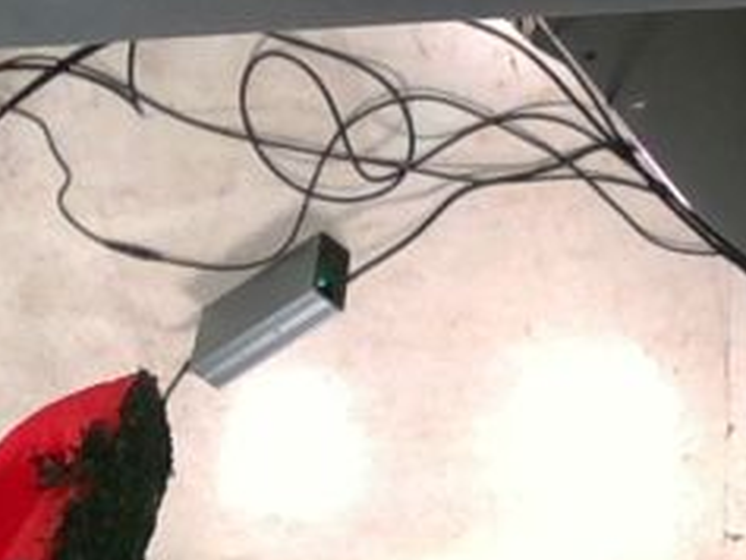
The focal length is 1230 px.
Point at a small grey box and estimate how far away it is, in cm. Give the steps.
Location: (294, 294)
Edges: (194, 359), (347, 260)
Apparent size = √((347 − 194)² + (359 − 260)²) = 182 px
Real size ≈ 21.5 cm
Distance from the camera = focal length × real size / apparent size = 1230 × 21.5 / 182 = 145.3 cm
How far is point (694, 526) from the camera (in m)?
1.875
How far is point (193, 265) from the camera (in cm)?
149.4
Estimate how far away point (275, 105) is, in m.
1.341
